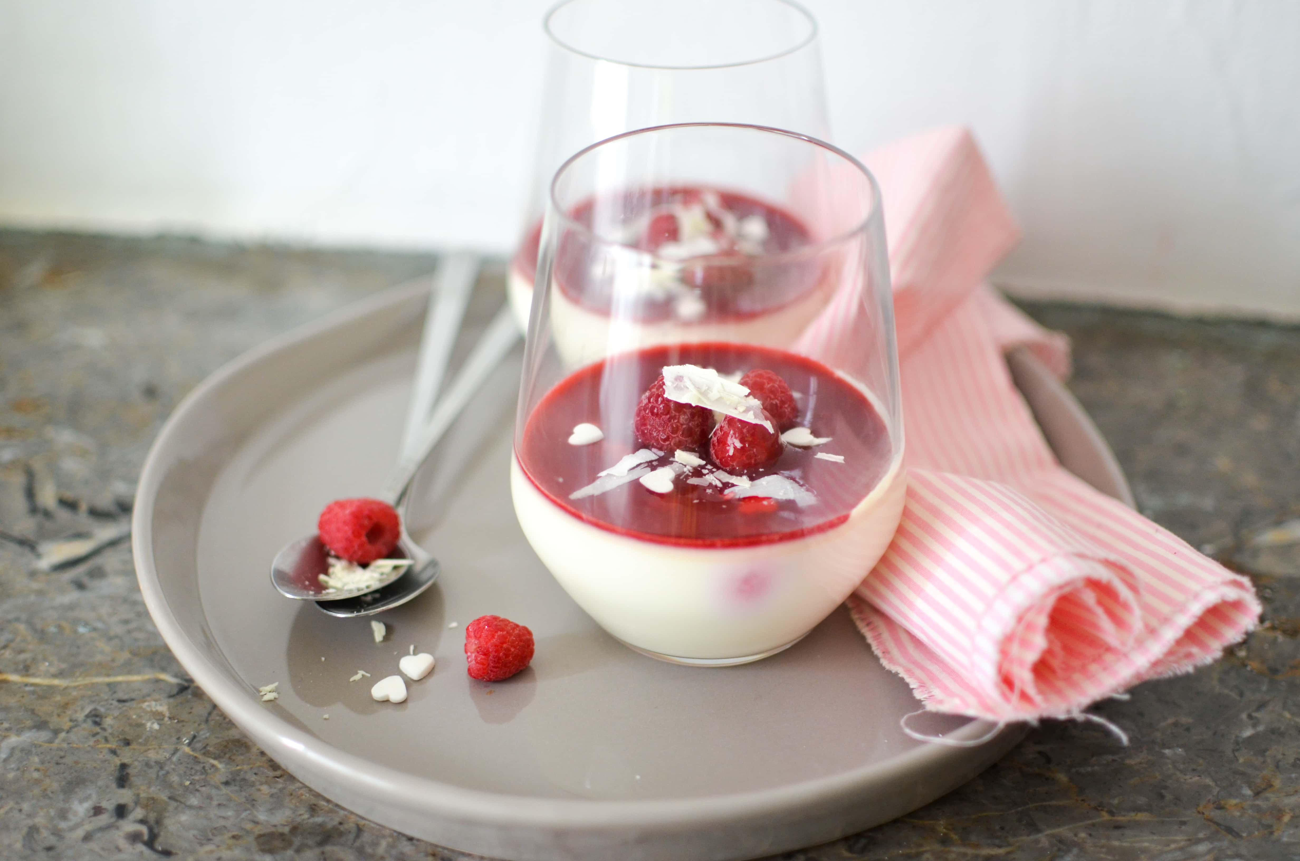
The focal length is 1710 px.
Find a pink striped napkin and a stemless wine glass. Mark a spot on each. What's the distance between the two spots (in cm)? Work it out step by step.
Pink striped napkin: pixel (1000, 493), depth ≈ 35.9 cm
Stemless wine glass: pixel (710, 389), depth ≈ 34.4 cm
Gap across the image ≈ 6.5 cm
Depth gap = 35.9 - 34.4 = 1.5 cm
Straight-line distance = sqrt(gap across the image^2 + depth gap^2) = sqrt(6.5^2 + 1.5^2) = 6.7 cm
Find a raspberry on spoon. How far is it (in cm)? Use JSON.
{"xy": [359, 530], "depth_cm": 38.7}
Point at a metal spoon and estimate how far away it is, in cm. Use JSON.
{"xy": [414, 453], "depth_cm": 43.7}
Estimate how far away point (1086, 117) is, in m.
0.511
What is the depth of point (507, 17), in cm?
52.3
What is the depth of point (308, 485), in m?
0.429
